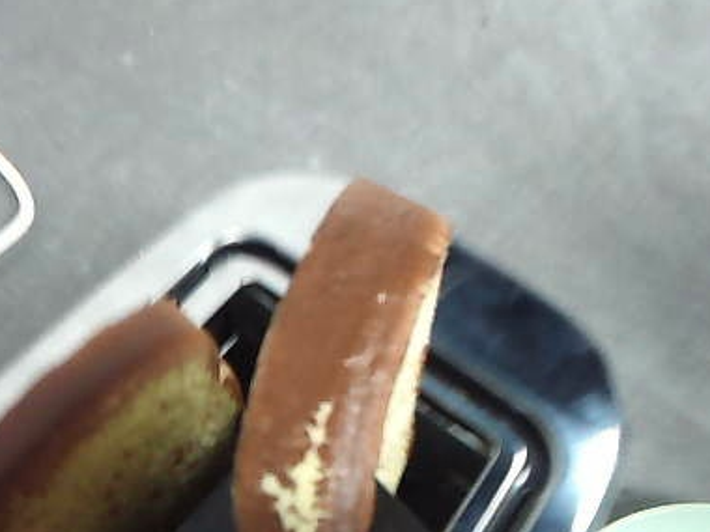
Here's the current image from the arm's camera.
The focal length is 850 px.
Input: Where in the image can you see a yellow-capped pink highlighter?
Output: Not in frame
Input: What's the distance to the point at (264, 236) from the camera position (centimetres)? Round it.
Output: 26 cm
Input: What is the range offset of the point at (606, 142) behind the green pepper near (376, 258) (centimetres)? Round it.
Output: Not in view
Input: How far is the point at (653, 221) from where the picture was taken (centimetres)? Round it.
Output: 54 cm
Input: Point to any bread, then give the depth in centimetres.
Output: (335, 368), 8 cm
